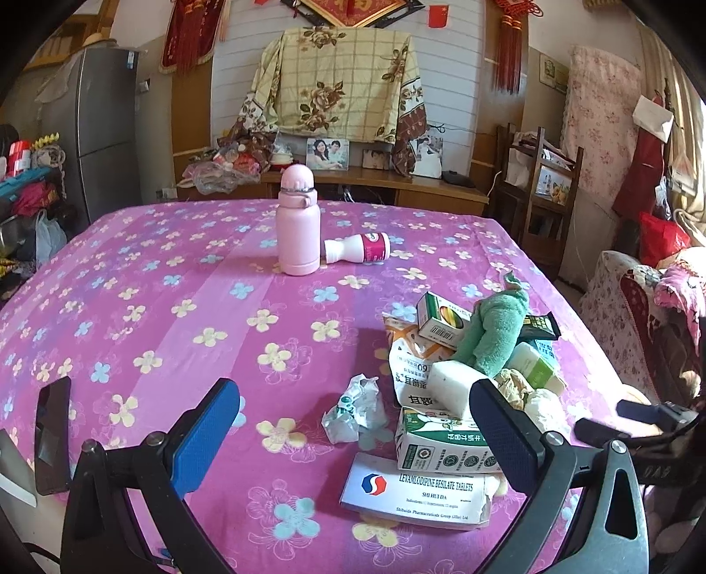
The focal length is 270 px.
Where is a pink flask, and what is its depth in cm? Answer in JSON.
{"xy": [298, 218], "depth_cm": 36.9}
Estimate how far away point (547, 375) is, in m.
0.227
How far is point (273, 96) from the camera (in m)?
1.186
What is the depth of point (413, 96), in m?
1.153
